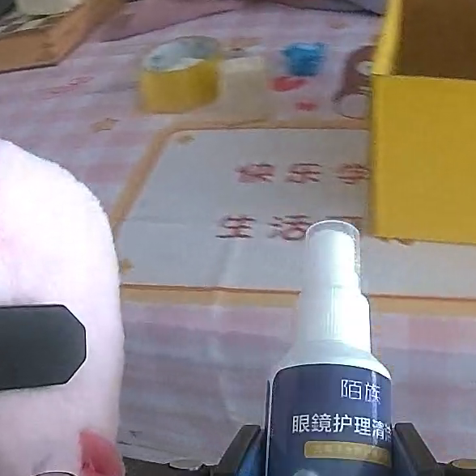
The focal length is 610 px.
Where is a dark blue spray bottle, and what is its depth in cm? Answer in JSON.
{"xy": [331, 461], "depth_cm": 11.7}
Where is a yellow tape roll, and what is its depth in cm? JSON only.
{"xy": [179, 74], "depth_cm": 51.2}
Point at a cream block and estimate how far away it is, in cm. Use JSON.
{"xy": [246, 76], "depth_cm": 48.0}
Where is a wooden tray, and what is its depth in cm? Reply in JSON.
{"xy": [52, 15], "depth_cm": 65.7}
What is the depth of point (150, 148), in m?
0.50
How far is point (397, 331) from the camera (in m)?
0.35
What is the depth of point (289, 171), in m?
0.46
